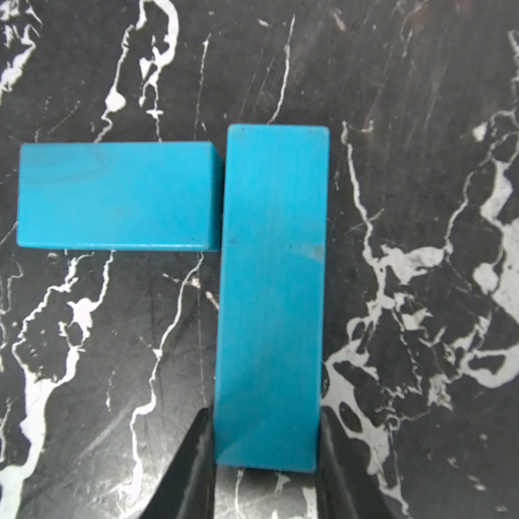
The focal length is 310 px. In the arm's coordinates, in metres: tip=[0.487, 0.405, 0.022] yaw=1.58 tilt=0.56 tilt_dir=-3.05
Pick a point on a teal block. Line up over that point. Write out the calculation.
Teal block: at (267, 400)
Going straight down, the gripper lands at: (270, 422)
Gap right in the picture ≈ 0.000 m
Gap up in the picture ≈ 0.013 m
Picture right, in the arm's axes = (cos(yaw), sin(yaw)) = (cos(1.58), sin(1.58)) = (-0.009, 1.000)
Picture up, in the arm's axes = (-sin(yaw), cos(yaw)) = (-1.000, -0.009)
Move = gap right * picture right + gap up * picture up = 0.000 * (-0.009, 1.000) + 0.013 * (-1.000, -0.009) = (-0.013, 0.000) m
New position = tip + move = (0.487, 0.405) + (-0.013, 0.000) = (0.474, 0.405) m
Length of the move = sqrt((-0.013)^2 + 0.000^2) = 0.013 m
Lined up before moving (within 0.02 m)? 0.013 < 0.02, so yes
